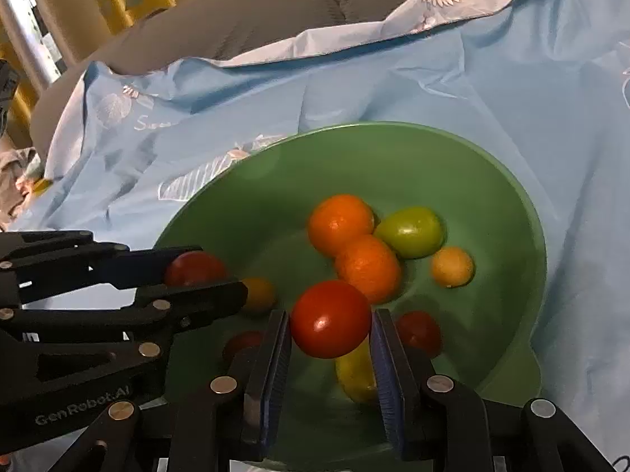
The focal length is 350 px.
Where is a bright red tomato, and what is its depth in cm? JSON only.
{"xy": [330, 317], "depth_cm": 11.1}
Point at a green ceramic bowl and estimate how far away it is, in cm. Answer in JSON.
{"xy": [252, 213], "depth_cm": 24.2}
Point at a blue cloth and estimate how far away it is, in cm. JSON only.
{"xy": [599, 87], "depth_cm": 31.2}
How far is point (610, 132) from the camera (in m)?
0.257
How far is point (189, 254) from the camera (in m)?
0.158
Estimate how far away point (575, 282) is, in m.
0.178
